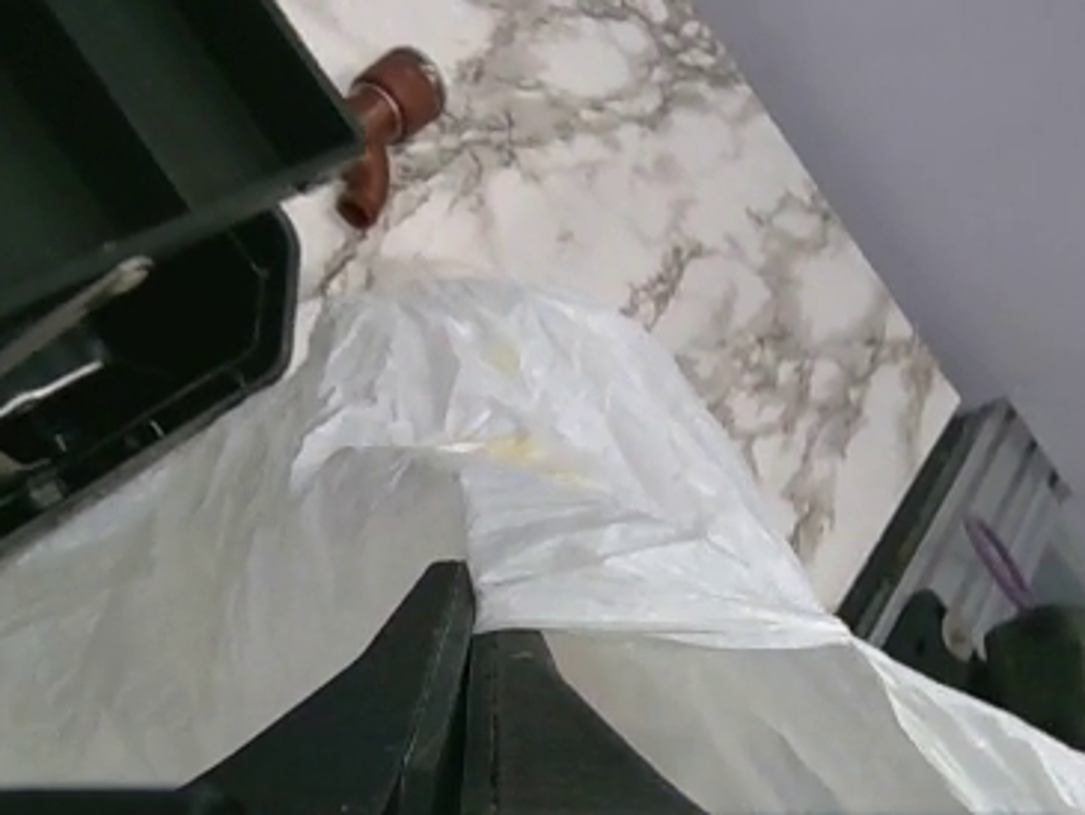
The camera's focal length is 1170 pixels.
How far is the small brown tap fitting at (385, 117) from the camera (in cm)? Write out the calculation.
Actual size ≈ 7.6 cm
Opposite edges: (339, 194), (424, 54)
Size in pixels = sqrt((424 - 339)^2 + (194 - 54)^2) = 164 px
Depth = focal length * actual size / size in pixels = 1170 * 7.6 / 164 = 54.2 cm
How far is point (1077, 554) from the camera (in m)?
0.847
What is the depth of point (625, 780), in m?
0.082
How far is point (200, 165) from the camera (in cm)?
27.6
